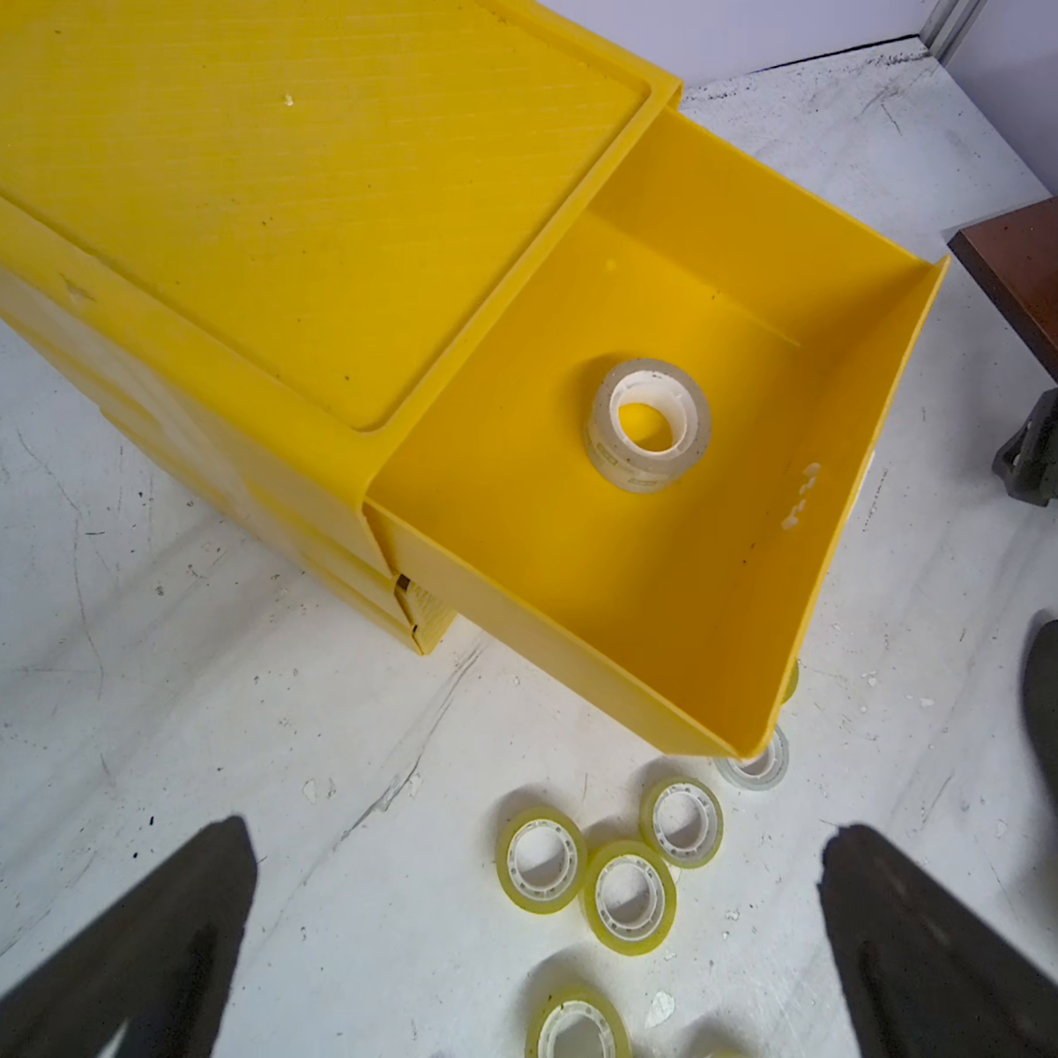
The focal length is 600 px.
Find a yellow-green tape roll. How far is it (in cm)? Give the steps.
Location: (626, 883)
Endpoints: (583, 897), (675, 897)
Span in the image = 675 − 583 = 92 px
Real span ≈ 4.8 cm
Distance = focal length × real span ÷ span in the image = 600 × 4.8 ÷ 92 = 31.3 cm
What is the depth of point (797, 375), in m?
0.267
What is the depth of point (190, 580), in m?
0.355
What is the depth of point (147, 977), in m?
0.070
